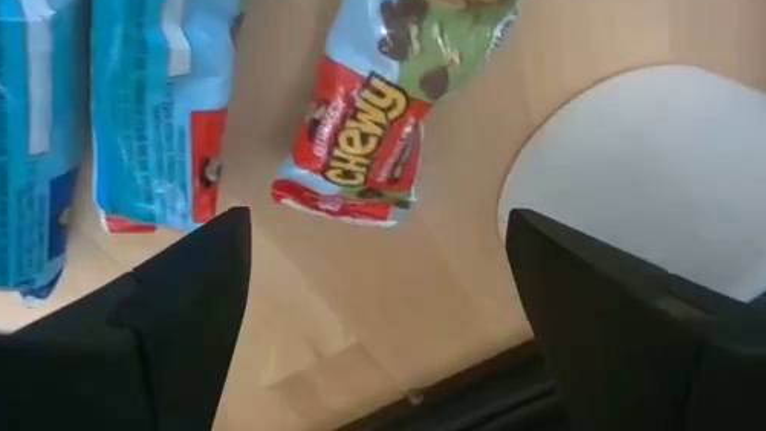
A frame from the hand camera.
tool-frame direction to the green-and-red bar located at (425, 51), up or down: up
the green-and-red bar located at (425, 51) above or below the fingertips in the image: above
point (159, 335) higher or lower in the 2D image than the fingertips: lower
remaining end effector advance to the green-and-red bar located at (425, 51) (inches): 0.9
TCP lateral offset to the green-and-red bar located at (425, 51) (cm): right by 1.3
